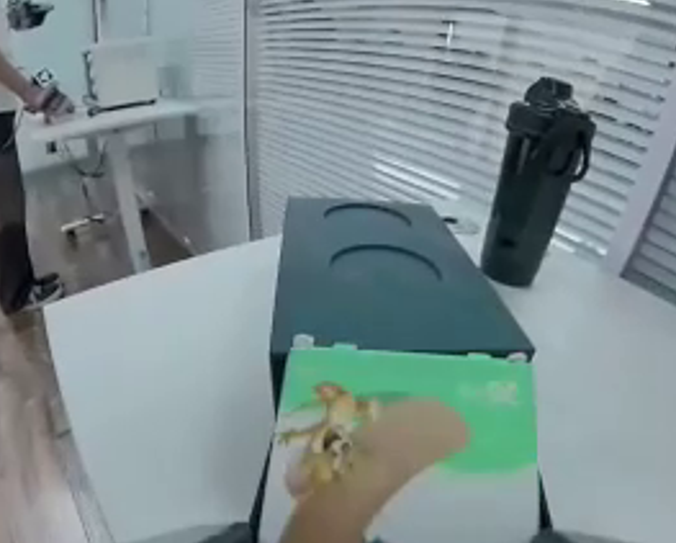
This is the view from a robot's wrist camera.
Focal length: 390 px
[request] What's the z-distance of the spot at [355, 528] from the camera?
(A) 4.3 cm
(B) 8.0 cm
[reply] B
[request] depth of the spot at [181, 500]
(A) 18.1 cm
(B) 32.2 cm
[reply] A
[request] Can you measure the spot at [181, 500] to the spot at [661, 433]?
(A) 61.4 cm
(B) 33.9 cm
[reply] B
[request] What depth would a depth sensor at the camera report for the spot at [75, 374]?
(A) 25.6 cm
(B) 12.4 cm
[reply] A
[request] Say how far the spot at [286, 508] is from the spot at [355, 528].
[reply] 1.8 cm
